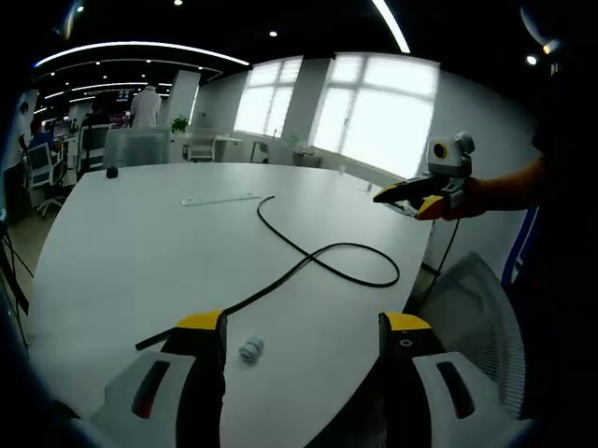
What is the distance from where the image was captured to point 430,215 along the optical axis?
225 millimetres

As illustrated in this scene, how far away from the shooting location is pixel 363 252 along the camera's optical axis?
0.520 meters

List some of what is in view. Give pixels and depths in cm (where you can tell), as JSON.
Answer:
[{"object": "gland", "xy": [249, 350], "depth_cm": 19.5}, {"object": "cable", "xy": [308, 259]}]

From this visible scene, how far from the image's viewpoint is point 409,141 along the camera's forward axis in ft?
7.026

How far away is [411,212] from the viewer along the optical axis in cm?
122.0

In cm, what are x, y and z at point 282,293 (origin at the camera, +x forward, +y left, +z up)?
(31.3, 3.2, -11.1)

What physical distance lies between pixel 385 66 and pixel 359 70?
0.451 metres

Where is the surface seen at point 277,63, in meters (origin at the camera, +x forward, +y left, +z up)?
(3.299, 0.542, 3.655)

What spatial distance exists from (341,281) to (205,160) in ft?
11.642

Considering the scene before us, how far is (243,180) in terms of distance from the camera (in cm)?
87.2

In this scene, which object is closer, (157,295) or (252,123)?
(157,295)

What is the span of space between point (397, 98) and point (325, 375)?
300.8 cm

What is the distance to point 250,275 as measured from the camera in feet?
1.085

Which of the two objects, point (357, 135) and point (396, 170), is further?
point (357, 135)

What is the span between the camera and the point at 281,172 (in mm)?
1280

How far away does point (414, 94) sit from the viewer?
1903mm

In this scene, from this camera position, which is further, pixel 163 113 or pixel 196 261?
pixel 163 113

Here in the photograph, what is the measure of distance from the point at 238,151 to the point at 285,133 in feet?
3.162
